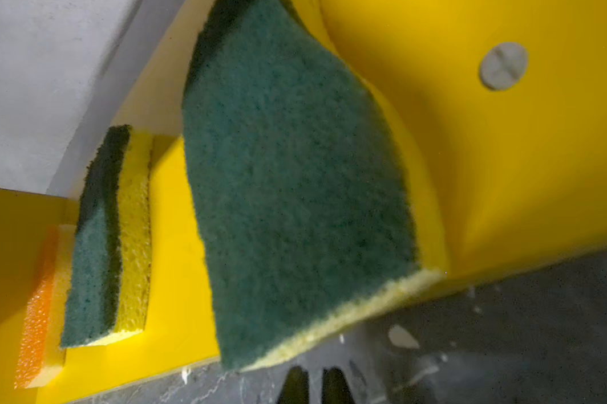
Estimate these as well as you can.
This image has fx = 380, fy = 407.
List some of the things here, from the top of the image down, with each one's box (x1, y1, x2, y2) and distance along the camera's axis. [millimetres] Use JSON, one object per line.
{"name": "green and yellow sponge", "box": [60, 125, 154, 348], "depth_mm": 183}
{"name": "orange sponge", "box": [15, 225, 75, 388], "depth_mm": 297}

